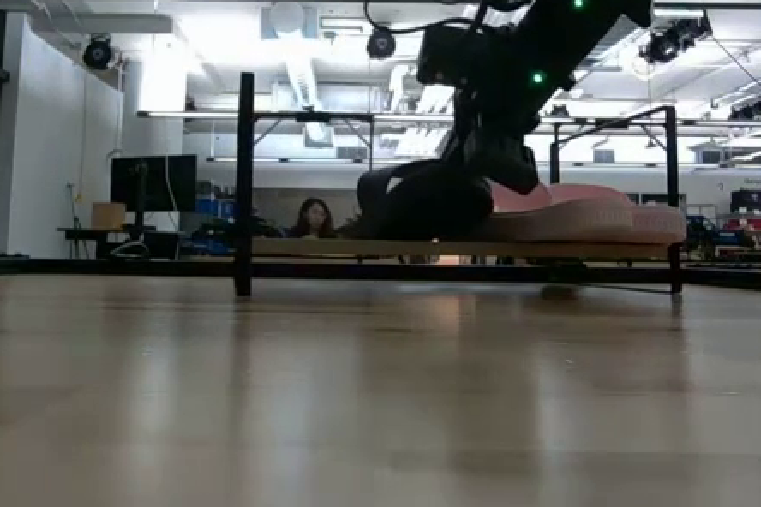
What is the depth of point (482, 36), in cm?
44.8
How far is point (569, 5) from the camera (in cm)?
38.4
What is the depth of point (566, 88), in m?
0.423
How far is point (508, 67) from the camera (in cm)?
42.3
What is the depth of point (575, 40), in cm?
39.5
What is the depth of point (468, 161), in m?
0.397
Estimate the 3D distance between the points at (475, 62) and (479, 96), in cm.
3.0
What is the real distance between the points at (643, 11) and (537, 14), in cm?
6.8
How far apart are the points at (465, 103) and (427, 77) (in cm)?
6.4
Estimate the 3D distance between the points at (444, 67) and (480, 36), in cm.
6.4
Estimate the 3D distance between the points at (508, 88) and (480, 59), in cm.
3.1
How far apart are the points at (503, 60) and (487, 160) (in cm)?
8.1
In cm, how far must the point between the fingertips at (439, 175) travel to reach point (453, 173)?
1.7
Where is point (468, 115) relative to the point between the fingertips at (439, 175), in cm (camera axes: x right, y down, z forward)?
1.9, -5.1, -3.7
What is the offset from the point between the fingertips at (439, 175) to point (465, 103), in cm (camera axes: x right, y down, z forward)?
1.6, -6.0, -4.0
